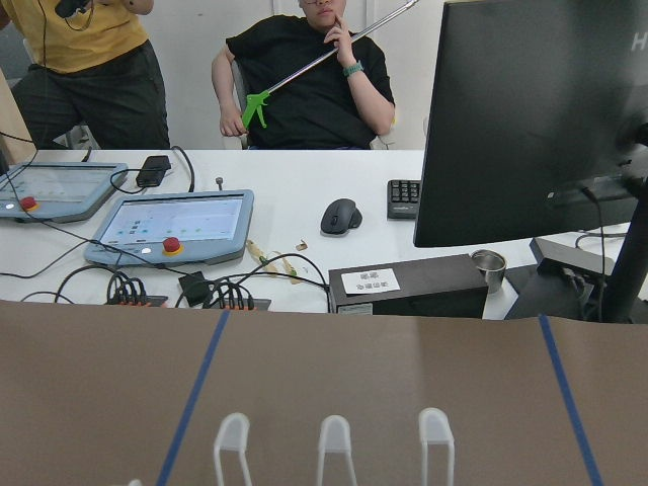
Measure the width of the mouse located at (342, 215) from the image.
approx. 8.1 centimetres
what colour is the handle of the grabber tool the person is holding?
bright green
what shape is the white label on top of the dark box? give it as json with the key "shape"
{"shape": "rectangle"}
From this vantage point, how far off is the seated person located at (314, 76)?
approx. 154.7 centimetres
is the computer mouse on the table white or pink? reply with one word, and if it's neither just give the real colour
black
